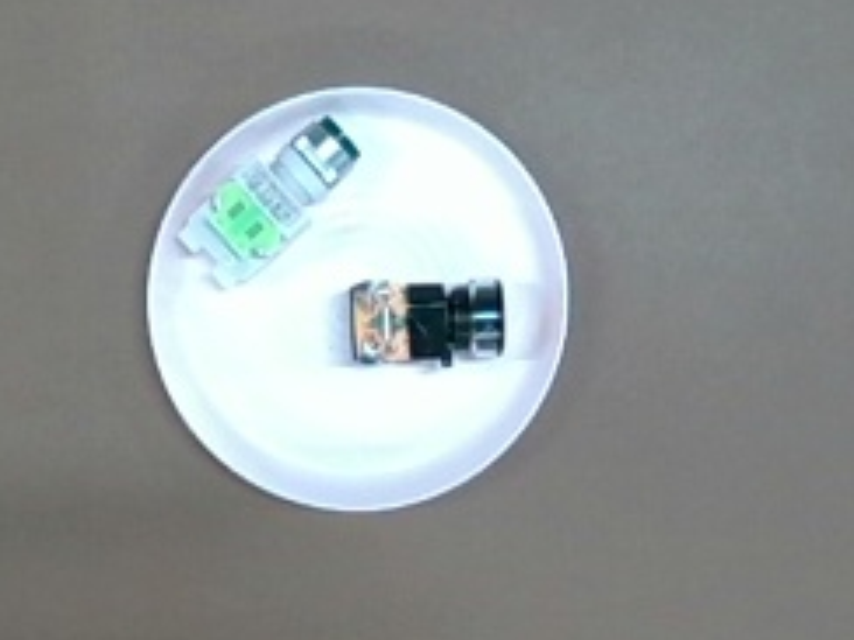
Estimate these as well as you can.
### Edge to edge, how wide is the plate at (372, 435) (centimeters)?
about 18.5 centimeters

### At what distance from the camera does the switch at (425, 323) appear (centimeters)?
about 58.9 centimeters

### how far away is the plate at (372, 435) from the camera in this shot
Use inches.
about 24.3 inches

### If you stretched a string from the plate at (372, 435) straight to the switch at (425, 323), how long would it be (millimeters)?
about 59 millimeters

